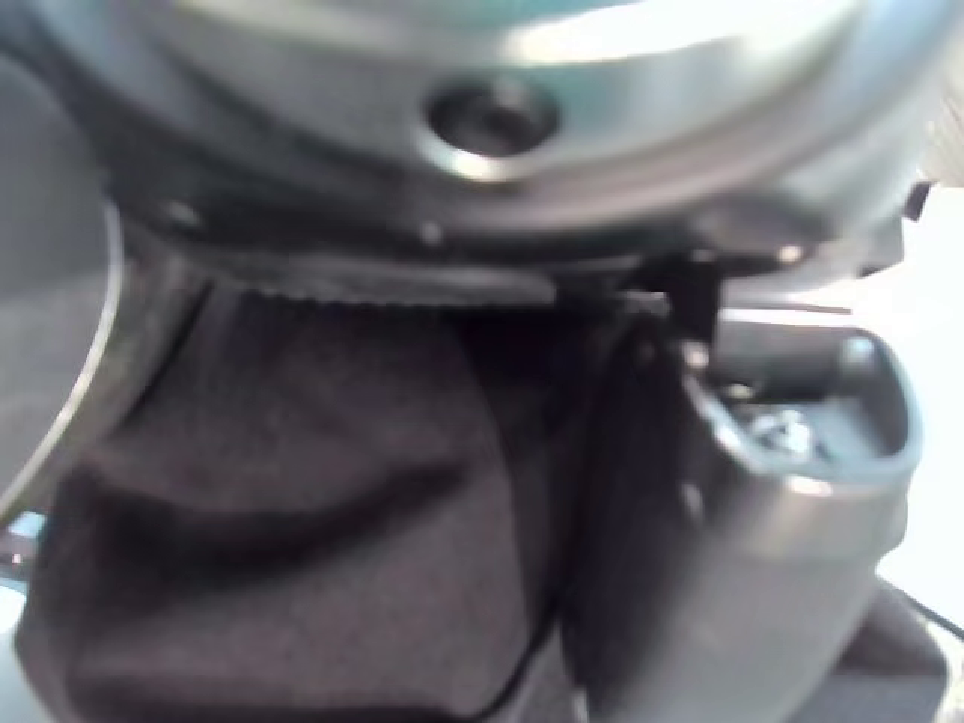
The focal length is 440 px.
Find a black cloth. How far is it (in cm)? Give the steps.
Position in the image: (359, 588)
Endpoints: (58, 500), (569, 534)
Size in pixels = √((569 − 58)² + (534 − 500)²) = 512 px
Actual size ≈ 9.4 cm
Distance = focal length × actual size / size in pixels = 440 × 9.4 / 512 = 8.1 cm
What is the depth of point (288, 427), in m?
0.084
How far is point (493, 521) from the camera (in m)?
0.078
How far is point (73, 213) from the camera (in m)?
0.080
